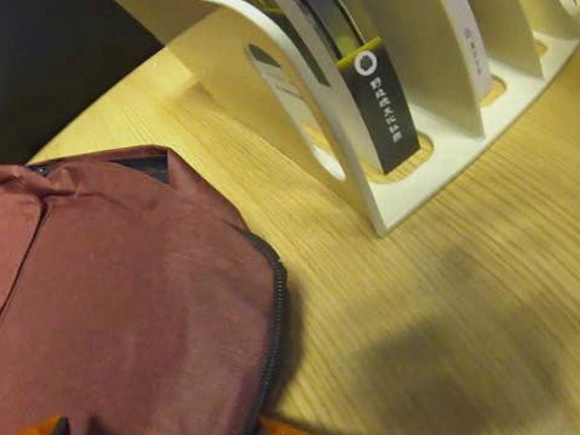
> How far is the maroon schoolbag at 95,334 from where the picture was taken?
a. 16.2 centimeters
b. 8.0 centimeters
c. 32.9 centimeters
a
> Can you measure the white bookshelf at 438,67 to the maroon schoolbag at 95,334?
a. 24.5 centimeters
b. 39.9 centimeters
a
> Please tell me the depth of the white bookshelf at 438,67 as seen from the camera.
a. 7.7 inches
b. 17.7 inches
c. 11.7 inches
a
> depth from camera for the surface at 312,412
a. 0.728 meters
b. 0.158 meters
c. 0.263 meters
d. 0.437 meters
b
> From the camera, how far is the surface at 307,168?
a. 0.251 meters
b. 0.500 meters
a
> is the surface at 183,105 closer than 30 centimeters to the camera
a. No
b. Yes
a
